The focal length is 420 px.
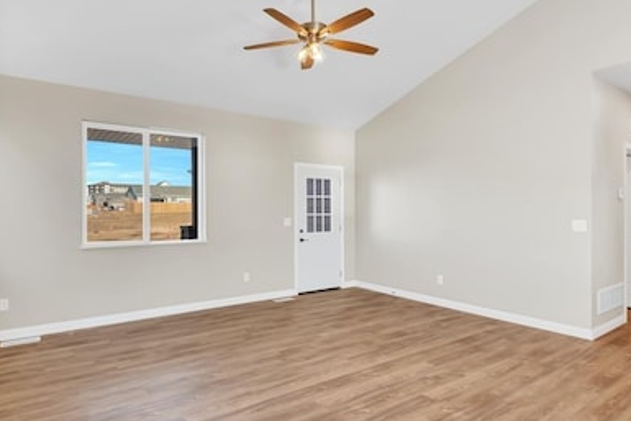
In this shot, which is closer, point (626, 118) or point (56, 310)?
point (56, 310)

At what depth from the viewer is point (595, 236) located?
4771 millimetres

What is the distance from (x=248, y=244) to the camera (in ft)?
19.4

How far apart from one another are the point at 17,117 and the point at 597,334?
6.44m

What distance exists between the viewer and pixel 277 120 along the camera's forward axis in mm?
6194

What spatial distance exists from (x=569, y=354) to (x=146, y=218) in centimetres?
462

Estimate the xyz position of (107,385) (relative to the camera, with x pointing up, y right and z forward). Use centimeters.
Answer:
(-133, -161, 315)

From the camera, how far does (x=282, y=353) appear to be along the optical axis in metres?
4.00

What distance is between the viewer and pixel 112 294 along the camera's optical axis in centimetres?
468

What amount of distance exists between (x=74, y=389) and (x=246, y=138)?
3.76 m

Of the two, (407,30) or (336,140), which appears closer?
(407,30)

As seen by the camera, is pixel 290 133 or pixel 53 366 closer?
pixel 53 366

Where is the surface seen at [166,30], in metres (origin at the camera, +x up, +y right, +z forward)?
(1.79, -1.49, 3.91)

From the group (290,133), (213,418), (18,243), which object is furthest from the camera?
(290,133)

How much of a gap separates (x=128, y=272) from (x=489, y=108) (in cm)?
484

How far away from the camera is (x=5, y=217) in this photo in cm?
397

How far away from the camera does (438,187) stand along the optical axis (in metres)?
6.03

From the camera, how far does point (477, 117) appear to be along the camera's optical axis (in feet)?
18.2

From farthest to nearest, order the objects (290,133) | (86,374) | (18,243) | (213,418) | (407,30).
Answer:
1. (290,133)
2. (407,30)
3. (18,243)
4. (86,374)
5. (213,418)

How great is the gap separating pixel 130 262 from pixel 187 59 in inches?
96.5

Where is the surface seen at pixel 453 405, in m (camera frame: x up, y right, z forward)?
(-1.34, 0.92, 3.13)

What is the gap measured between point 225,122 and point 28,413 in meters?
3.97

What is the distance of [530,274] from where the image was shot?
17.0 ft
